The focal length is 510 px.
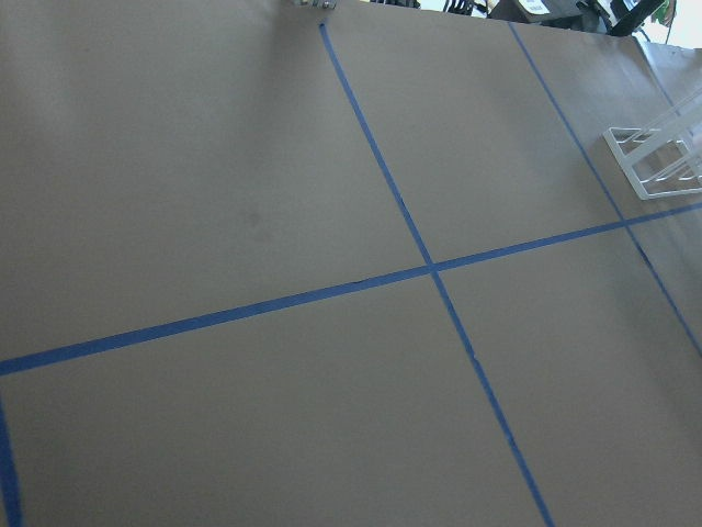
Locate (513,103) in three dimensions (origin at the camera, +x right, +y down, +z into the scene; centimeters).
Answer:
(24.5, -24.5, 76.9)

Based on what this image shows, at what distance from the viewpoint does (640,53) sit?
108.4 centimetres

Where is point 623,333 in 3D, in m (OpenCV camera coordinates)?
(0.347, 0.085, 0.650)

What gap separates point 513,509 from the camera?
0.469 m

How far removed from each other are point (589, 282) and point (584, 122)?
1.055 feet

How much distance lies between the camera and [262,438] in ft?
1.303

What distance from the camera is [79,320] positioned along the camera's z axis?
1.231 ft

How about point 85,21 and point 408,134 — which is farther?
point 408,134

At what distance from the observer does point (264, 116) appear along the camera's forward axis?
539 mm

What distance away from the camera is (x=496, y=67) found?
2.602ft

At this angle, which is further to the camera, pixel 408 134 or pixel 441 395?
pixel 408 134

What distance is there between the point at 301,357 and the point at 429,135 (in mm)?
350

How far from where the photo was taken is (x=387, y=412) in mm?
455

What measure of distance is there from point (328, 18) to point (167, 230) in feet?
1.265

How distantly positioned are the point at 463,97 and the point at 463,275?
29.0 cm

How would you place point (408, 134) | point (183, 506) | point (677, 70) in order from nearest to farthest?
point (183, 506)
point (408, 134)
point (677, 70)

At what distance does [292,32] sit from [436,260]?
1.068 feet

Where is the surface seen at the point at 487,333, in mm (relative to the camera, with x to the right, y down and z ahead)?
(146, 72, 549)

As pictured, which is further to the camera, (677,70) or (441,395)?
(677,70)

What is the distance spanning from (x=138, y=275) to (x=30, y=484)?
16.1 centimetres

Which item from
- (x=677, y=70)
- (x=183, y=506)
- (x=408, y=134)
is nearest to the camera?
(x=183, y=506)

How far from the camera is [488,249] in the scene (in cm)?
60.5

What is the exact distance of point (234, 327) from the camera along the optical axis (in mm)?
425
